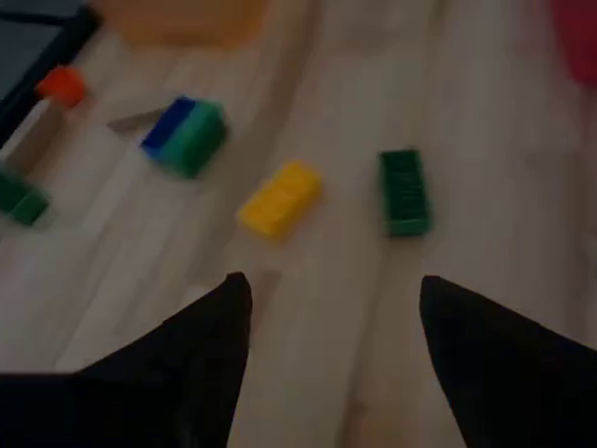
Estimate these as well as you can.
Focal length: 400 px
Q1. Which direction, right or left, is a sideways-moving arm going if it passes over the green brick at <406, 200> before the yellow block at <275, 207>?
(A) right
(B) left
A1. B

Q2. Where would you grab the green brick at <406, 200>, its left or right side, to pull it in toward the middle of the image?
(A) left
(B) right
A2. A

